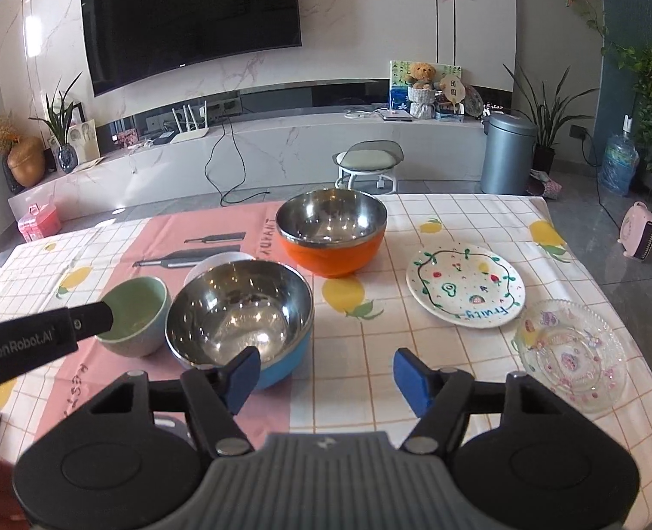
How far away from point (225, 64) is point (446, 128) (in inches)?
44.74

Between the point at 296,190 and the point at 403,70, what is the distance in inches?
32.59

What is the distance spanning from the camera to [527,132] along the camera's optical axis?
3.663 feet

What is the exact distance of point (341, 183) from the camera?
4.496 ft

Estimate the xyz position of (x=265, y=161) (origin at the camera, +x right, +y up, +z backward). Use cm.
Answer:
(-28.4, 48.9, -145.8)

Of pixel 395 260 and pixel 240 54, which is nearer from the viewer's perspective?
pixel 395 260

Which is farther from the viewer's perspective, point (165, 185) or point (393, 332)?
point (165, 185)

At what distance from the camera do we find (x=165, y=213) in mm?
1441

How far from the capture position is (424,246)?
413 mm

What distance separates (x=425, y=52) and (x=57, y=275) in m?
1.73

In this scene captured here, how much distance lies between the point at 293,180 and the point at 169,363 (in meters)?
1.33

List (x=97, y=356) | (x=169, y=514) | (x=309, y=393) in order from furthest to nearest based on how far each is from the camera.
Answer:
(x=97, y=356) > (x=309, y=393) > (x=169, y=514)

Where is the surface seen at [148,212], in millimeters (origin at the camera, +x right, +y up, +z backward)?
(-915, 275, -1476)

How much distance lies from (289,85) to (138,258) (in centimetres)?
138.5

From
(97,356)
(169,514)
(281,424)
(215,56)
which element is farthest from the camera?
(215,56)

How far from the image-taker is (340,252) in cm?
32.1

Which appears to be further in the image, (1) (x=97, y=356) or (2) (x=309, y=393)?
(1) (x=97, y=356)

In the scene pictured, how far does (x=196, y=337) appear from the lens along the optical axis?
261mm

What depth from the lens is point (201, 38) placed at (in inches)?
46.63

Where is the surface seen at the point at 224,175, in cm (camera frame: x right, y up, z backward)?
(-49.8, 44.3, -149.0)

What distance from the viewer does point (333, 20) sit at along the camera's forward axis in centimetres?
123.7

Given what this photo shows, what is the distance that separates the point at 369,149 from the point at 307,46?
70.7cm

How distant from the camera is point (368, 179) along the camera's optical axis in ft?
4.10
